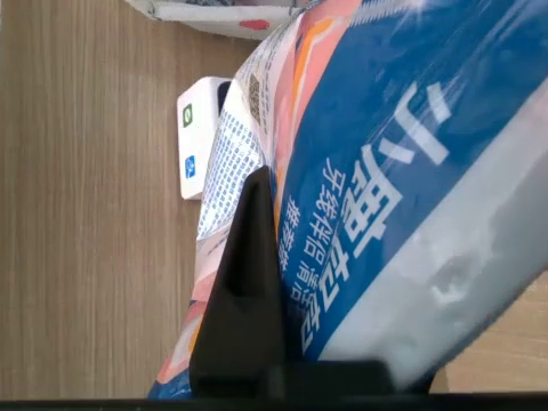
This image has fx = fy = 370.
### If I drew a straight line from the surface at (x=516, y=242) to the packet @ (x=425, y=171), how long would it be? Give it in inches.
0.6 inches

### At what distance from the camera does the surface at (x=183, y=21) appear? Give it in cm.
31.6 centimetres

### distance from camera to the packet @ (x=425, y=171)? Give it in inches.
2.1 inches

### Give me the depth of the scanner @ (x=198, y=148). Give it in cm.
28.9 centimetres

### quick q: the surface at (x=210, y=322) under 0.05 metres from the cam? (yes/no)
No

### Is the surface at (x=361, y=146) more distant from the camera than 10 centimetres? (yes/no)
No

